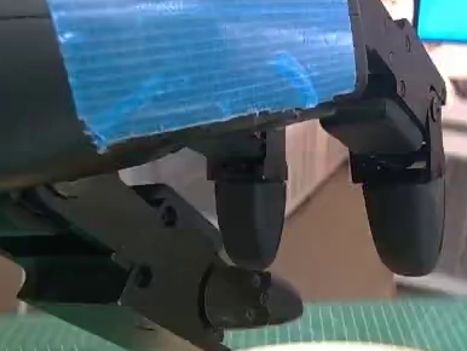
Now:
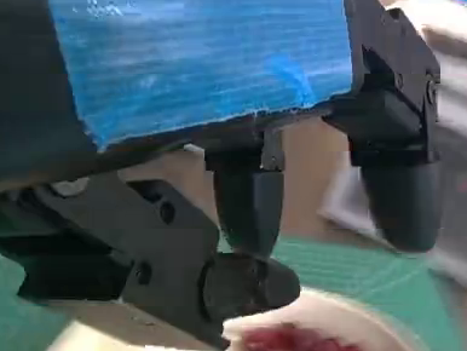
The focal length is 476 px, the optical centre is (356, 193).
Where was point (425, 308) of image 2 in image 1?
out of view
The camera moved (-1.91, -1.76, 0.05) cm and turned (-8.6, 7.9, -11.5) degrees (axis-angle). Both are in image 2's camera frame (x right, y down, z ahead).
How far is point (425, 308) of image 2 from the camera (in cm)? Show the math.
Match in image 1: out of view, so can't triangulate
Depth by eye ≈ 44.5 cm
